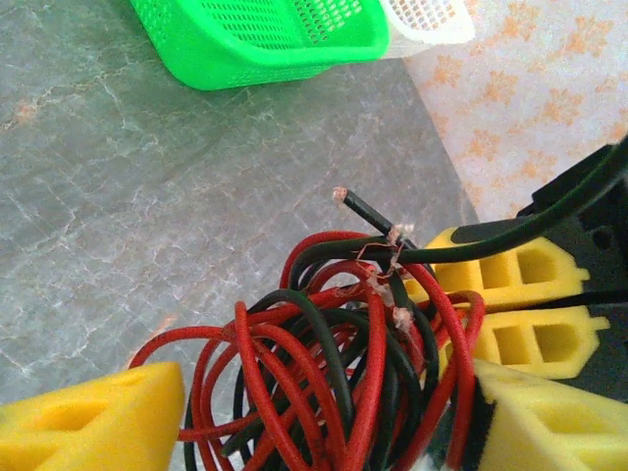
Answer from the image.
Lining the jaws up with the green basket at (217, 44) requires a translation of 6.6 cm to the left and 7.6 cm up.
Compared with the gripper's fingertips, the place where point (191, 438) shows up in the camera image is lower.
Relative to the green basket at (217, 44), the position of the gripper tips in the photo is lower.
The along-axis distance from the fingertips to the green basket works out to 21.5 cm.
